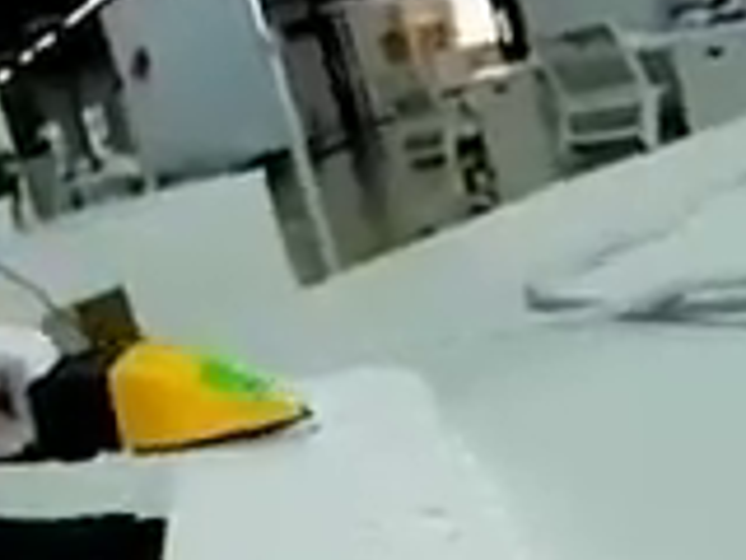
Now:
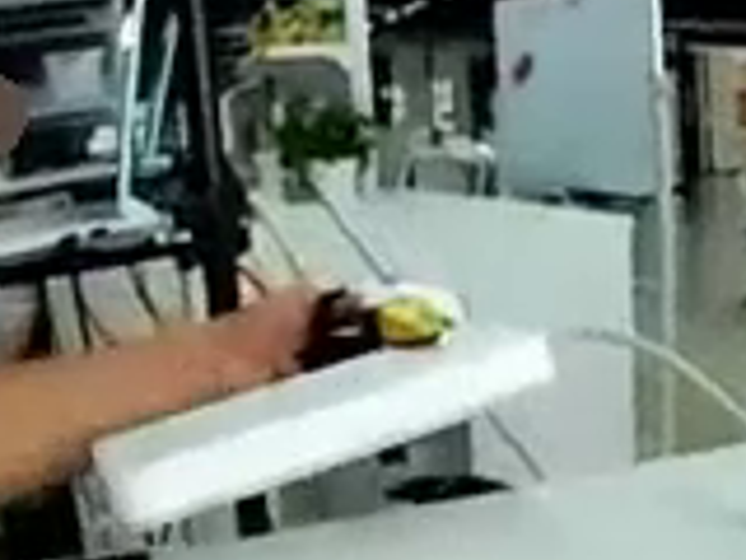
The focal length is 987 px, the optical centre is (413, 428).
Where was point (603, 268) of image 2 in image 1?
[249, 225]
